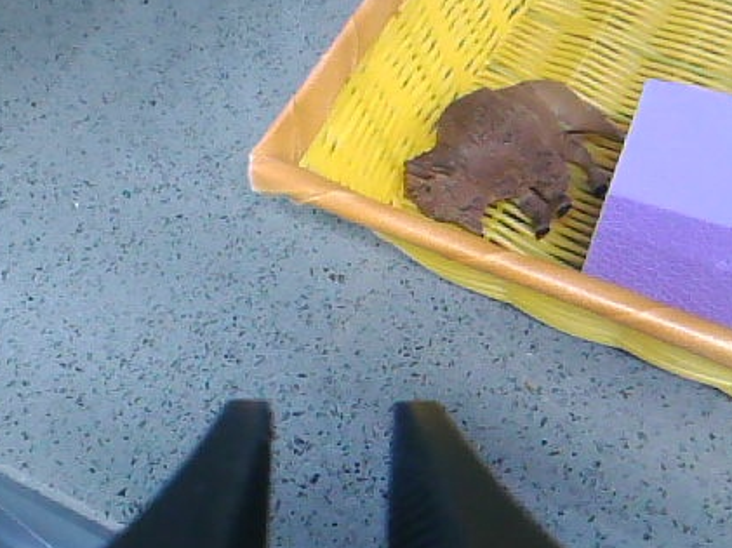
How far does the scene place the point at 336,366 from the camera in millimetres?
316

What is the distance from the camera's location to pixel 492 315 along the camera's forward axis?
32.6 cm

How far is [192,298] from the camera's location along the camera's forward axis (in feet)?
1.09

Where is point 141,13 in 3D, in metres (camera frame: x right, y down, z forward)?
(-0.111, -0.129, 0.418)

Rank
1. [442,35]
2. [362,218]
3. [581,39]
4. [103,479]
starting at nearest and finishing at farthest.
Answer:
[362,218]
[103,479]
[442,35]
[581,39]

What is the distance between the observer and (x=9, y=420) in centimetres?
30.8

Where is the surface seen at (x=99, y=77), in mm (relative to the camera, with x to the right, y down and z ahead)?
(-125, -92, 396)

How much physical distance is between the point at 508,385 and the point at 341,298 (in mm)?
71

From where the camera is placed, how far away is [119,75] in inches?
15.57

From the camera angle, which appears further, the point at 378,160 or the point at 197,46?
the point at 197,46

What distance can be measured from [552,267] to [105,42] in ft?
0.88

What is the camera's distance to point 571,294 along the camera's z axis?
24.0 cm

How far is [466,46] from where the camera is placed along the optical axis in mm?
362

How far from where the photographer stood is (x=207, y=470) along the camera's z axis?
0.301ft

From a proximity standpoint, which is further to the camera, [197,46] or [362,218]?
[197,46]

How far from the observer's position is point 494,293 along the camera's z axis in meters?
0.30

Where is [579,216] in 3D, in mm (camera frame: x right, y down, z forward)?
(82, -22, 332)

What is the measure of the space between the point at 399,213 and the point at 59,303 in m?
0.15

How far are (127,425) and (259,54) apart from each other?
0.19m

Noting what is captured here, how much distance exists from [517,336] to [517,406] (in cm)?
2.8

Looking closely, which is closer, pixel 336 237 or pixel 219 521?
pixel 219 521

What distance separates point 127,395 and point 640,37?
27.0 cm

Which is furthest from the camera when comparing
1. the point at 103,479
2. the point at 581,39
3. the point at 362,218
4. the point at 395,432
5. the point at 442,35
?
the point at 581,39
